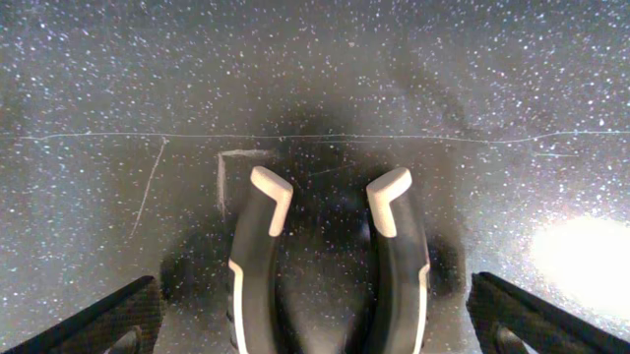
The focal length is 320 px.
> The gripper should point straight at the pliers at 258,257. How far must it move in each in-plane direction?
left: 0.013 m, up: 0.019 m
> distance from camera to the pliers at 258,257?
0.084 m
